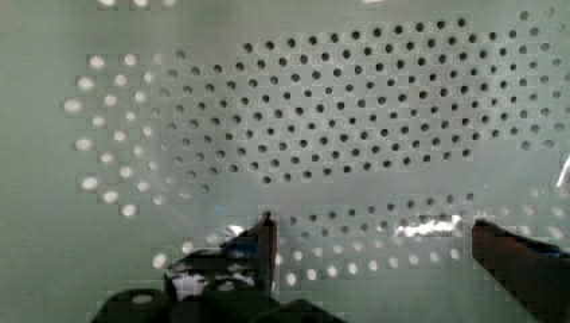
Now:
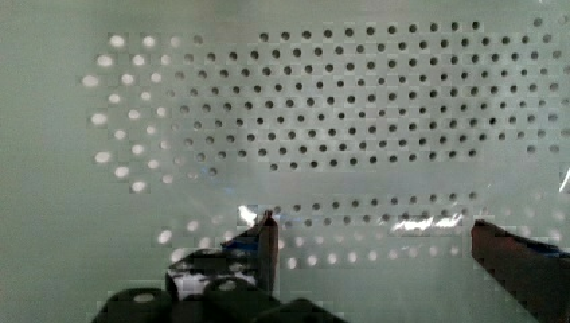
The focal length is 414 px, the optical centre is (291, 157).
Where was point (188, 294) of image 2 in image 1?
on the gripper
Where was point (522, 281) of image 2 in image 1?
on the gripper
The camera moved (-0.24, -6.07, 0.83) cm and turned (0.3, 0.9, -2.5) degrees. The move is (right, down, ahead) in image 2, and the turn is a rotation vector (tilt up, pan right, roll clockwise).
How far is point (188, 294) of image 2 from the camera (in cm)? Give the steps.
Match in image 1: it moves with the camera, so can't triangulate
Depth by eye ≈ 10.6 cm
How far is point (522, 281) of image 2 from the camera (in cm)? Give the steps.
Match in image 1: it moves with the camera, so can't triangulate
Depth by eye ≈ 13.7 cm
